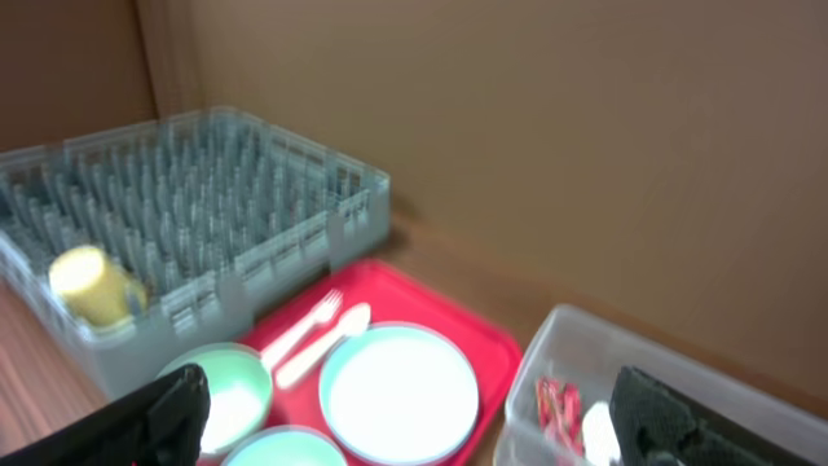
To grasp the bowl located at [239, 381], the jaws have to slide left.
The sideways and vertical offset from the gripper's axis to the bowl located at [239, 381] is 19.6 cm to the left and 28.2 cm down.
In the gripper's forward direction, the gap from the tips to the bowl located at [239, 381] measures 29.0 cm.
